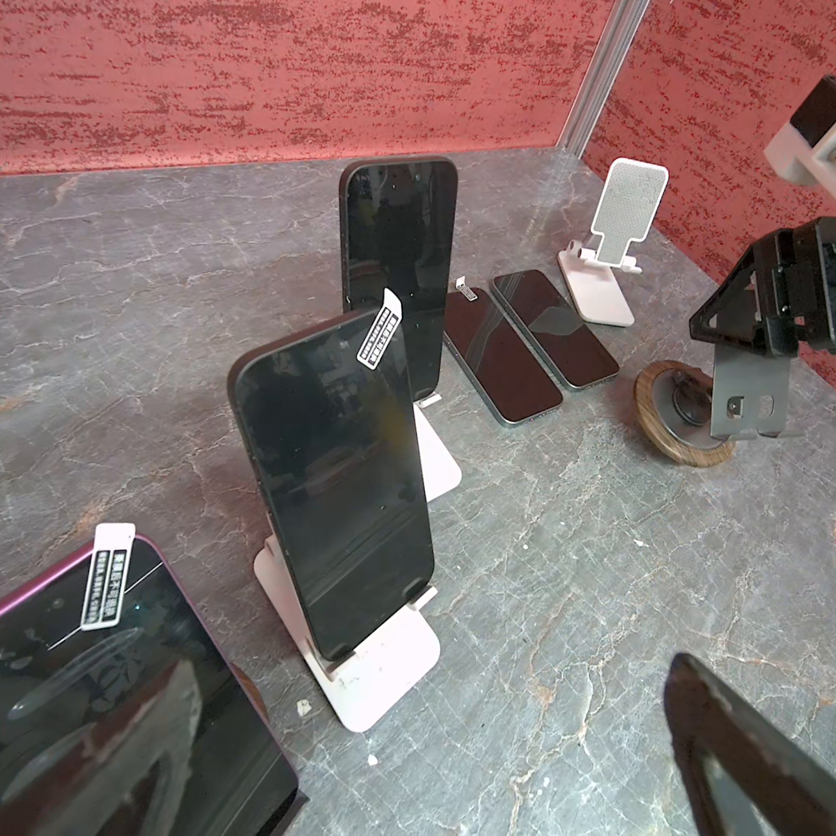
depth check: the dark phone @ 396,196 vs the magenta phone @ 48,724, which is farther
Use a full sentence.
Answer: Of the pair the dark phone @ 396,196 and the magenta phone @ 48,724, the one farther out is the dark phone.
